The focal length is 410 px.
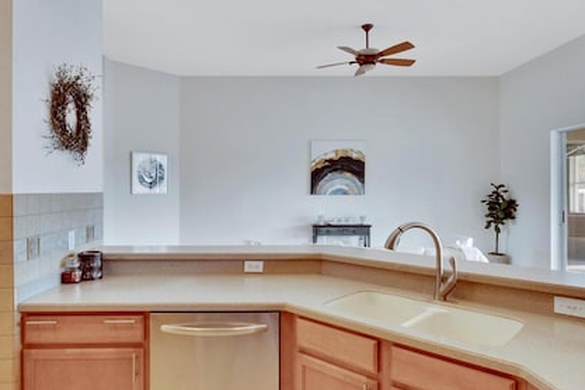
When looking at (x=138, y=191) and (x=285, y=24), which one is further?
(x=138, y=191)

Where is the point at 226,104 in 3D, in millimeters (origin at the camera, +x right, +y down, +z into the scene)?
(-1067, -1443, 6441)

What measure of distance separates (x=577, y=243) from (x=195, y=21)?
542cm

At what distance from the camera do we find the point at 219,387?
190cm

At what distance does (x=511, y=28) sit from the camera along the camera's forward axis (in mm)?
4826

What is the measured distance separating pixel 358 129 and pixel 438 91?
56.2 inches

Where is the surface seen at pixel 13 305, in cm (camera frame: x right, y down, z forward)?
(-126, 50, 177)

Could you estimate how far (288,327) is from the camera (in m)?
1.94

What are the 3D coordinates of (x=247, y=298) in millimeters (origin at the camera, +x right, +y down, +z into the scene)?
(-224, 500, 1988)

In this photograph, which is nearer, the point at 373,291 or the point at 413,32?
the point at 373,291

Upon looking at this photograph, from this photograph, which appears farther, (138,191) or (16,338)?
(138,191)

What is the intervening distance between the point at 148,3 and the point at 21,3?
2.22 meters

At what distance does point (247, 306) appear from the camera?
1.91 meters

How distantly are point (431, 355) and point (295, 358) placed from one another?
0.69m

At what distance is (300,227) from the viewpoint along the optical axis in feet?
21.5

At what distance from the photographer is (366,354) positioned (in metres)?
1.64

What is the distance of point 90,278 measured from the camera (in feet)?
7.53

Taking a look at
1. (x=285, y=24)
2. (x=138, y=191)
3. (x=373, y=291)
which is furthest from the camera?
(x=138, y=191)

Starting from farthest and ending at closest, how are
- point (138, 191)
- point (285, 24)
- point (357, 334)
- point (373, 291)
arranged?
point (138, 191)
point (285, 24)
point (373, 291)
point (357, 334)

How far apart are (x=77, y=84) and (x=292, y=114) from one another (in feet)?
14.9

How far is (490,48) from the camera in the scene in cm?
547

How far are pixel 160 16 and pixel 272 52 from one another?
1.69 metres

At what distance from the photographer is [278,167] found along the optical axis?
6.53 m
